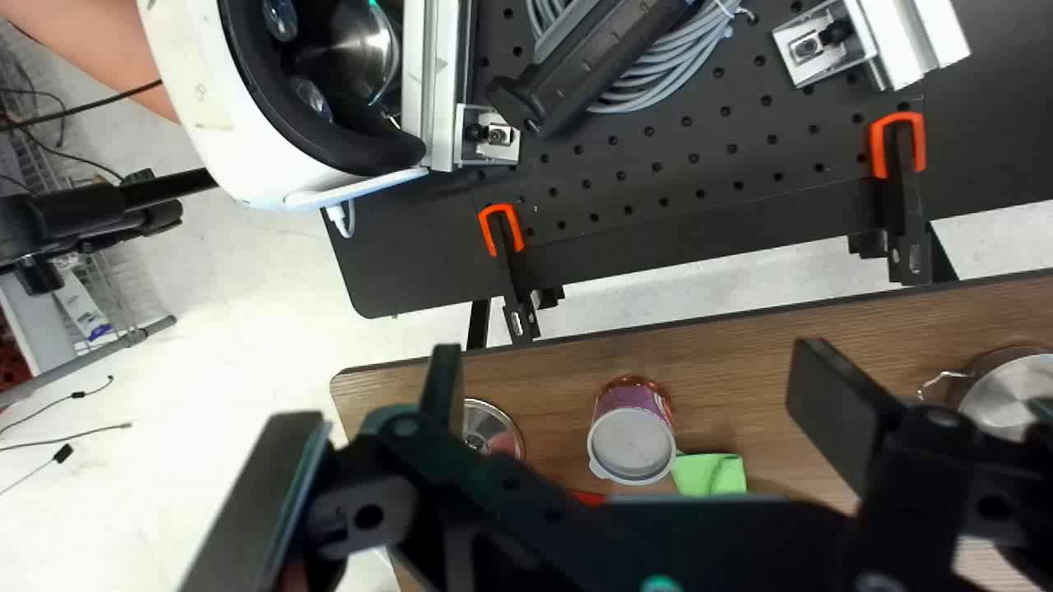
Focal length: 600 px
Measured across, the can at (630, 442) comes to 6 centimetres.
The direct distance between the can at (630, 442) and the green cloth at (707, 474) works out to 9 centimetres.
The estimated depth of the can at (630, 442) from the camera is 46 centimetres.
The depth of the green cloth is 50 centimetres.
